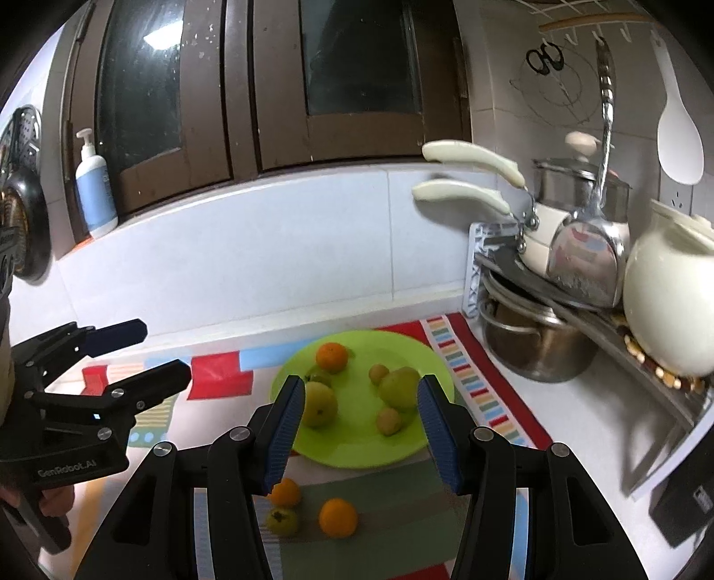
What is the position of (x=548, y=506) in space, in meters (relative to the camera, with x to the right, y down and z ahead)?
(0.049, 0.052, 0.044)

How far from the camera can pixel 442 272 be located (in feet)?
1.423

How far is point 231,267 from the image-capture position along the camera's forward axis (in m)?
0.352

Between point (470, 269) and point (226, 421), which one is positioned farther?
point (470, 269)

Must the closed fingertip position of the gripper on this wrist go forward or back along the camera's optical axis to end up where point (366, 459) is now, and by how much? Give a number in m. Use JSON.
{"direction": "forward", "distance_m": 0.106}

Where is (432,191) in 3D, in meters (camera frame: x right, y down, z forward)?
(0.091, -0.148, 0.321)

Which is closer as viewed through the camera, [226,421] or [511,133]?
[226,421]

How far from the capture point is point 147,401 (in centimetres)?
10.0

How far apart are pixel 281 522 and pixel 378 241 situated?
1.181 feet

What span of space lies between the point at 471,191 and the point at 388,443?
12.08 inches

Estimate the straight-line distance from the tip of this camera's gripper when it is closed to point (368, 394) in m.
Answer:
0.207

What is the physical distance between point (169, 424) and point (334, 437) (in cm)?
23.4

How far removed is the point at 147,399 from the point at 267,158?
364mm

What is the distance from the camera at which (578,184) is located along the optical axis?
8.35 inches

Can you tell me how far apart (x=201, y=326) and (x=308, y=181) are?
0.891ft

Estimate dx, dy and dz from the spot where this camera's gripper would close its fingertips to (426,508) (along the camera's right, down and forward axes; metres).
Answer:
(0.058, 0.146, 0.066)

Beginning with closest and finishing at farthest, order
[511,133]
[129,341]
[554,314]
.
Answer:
[129,341], [554,314], [511,133]

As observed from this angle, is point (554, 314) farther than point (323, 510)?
Yes

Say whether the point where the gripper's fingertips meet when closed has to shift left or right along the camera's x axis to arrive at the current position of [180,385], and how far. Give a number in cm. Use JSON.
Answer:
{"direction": "left", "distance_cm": 10.2}

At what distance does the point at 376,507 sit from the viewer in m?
0.202

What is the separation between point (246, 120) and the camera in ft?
1.024

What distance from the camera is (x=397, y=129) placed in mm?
367

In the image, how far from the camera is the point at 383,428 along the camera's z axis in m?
0.262

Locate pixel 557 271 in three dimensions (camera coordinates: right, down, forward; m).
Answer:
(0.218, -0.039, 0.247)

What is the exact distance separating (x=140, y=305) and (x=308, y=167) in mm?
346

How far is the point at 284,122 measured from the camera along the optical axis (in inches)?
12.84

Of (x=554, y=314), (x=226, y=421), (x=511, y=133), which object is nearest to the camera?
(x=554, y=314)
